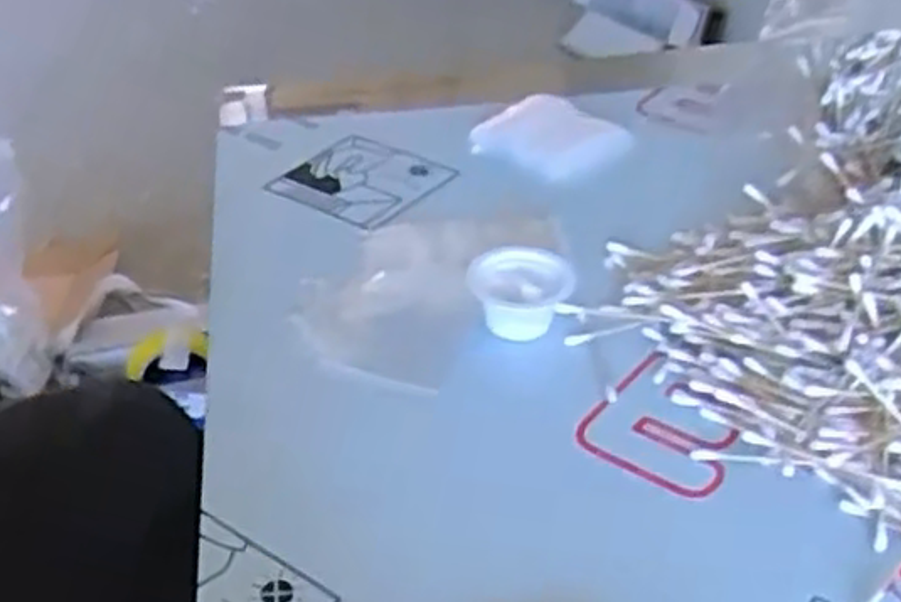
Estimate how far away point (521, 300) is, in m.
0.570
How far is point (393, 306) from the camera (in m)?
0.604
